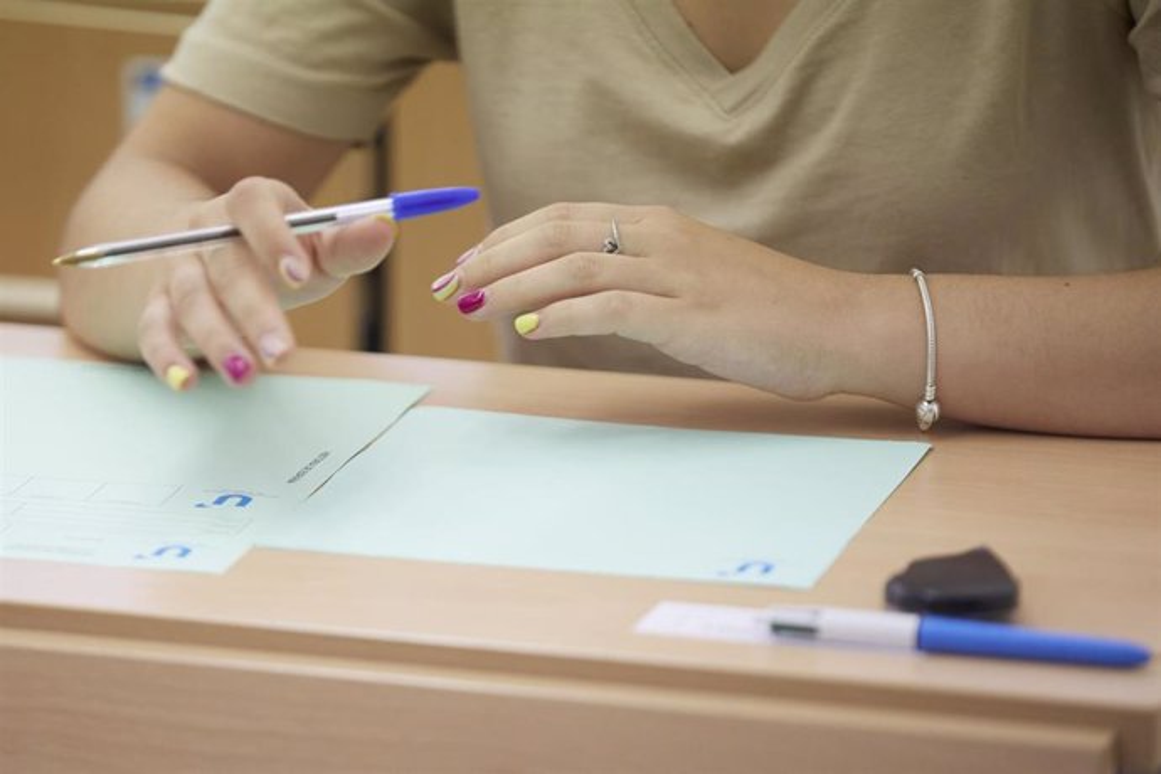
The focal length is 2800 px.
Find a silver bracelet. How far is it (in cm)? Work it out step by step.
Location: (929, 387)
Edge pixels: (921, 271), (927, 429)
Size in the image = √((927 - 921)² + (429 - 271)²) = 158 px
Real size ≈ 6.3 cm
Distance = focal length × real size / size in the image = 2800 × 6.3 / 158 = 111.6 cm
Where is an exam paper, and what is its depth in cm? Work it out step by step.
Location: (603, 498)
Edge pixels: (280, 519), (885, 498)
Size in the image = √((885 - 280)² + (519 - 498)²) = 605 px
Real size ≈ 22.1 cm
Distance = focal length × real size / size in the image = 2800 × 22.1 / 605 = 102.3 cm
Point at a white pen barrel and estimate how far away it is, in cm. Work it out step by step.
Location: (869, 628)
Edge pixels: (816, 623), (917, 631)
Size in the image = √((917 - 816)² + (631 - 623)²) = 101 px
Real size ≈ 3.2 cm
Distance = focal length × real size / size in the image = 2800 × 3.2 / 101 = 88.7 cm
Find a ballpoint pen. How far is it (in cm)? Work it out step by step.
Location: (295, 222)
Edge pixels: (53, 263), (477, 192)
Size in the image = √((477 - 53)² + (263 - 192)²) = 430 px
Real size ≈ 16.8 cm
Distance = focal length × real size / size in the image = 2800 × 16.8 / 430 = 109.4 cm
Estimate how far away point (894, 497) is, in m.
1.03
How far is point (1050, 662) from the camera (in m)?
0.87
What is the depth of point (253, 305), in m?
1.09
